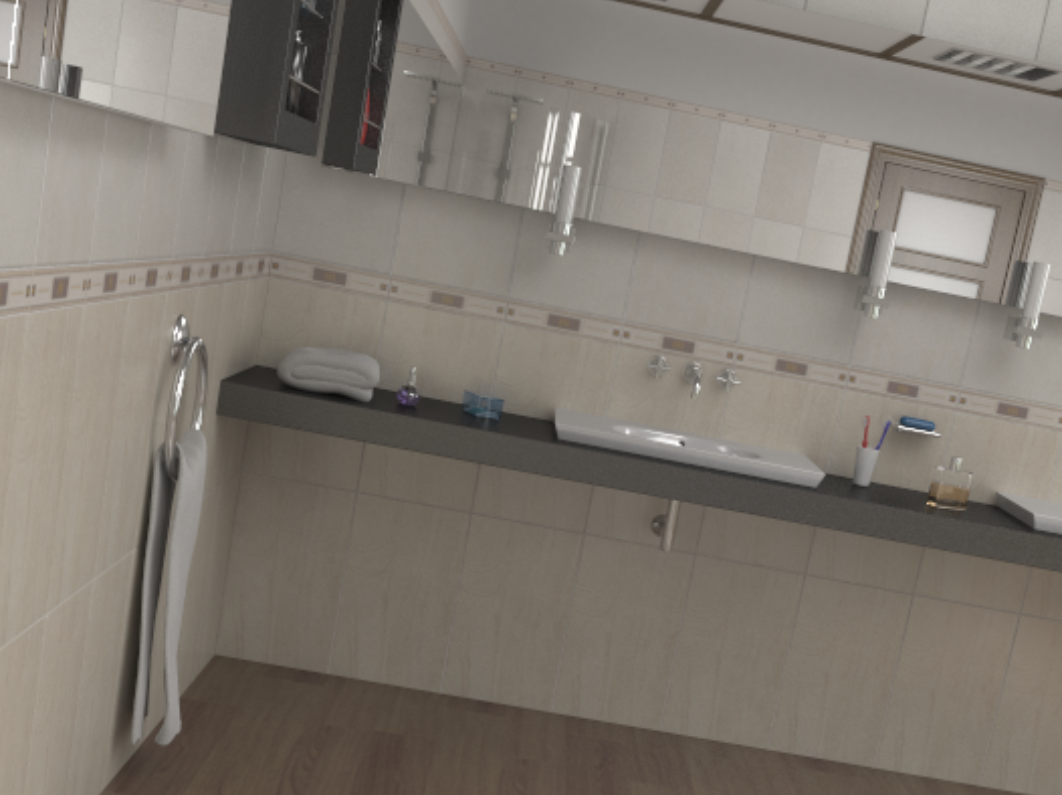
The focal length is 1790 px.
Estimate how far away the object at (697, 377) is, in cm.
459.2
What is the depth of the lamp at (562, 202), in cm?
442.9
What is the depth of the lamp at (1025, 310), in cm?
456.1
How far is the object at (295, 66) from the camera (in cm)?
388.2
